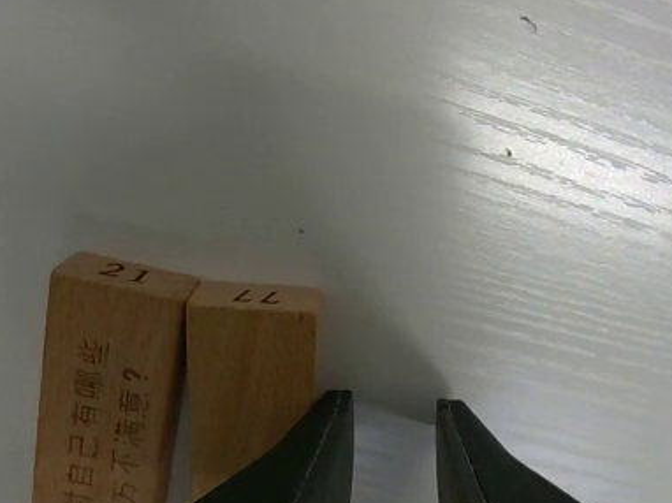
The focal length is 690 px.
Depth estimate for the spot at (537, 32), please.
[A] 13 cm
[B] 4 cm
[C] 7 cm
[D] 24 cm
A
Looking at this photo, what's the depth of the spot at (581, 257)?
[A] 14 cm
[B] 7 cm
A
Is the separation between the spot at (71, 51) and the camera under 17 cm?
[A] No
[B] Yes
B
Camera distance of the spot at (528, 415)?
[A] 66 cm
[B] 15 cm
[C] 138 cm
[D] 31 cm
B
